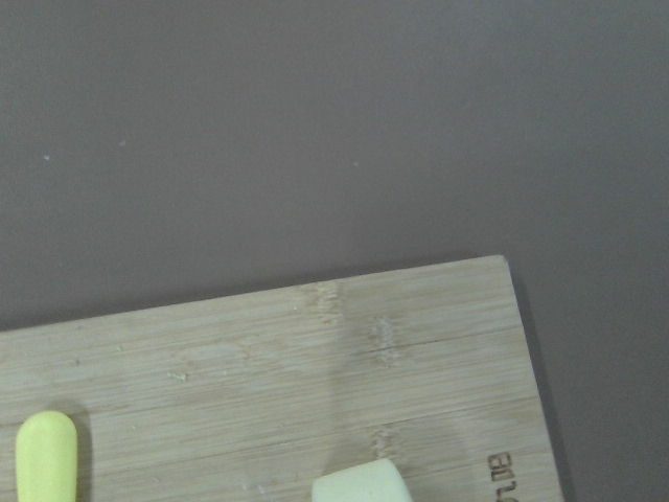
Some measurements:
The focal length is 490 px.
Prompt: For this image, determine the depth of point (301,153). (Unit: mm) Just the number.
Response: 245

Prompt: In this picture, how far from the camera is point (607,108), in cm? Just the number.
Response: 26.2

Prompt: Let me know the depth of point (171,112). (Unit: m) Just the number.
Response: 0.245

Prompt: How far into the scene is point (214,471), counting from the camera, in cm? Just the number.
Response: 20.0

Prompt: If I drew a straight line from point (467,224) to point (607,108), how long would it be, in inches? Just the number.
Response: 4.1

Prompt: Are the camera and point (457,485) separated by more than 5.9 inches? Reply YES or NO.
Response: YES

